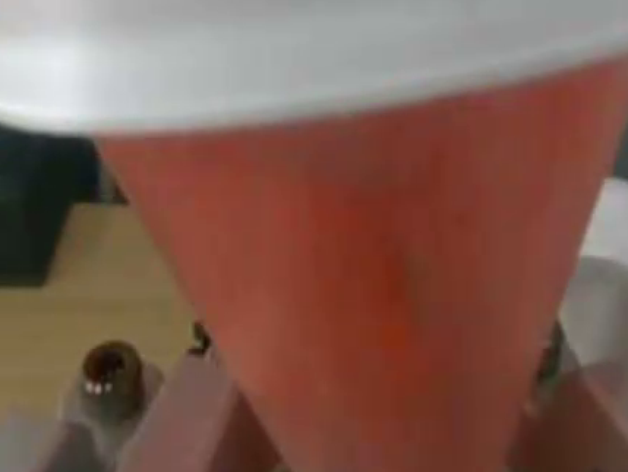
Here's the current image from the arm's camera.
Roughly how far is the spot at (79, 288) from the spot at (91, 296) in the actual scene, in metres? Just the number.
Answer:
0.018
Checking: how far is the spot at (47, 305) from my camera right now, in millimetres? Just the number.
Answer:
675
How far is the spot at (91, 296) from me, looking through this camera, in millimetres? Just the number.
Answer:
682
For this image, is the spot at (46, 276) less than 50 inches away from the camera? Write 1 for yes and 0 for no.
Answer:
1
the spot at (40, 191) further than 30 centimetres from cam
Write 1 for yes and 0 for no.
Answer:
1
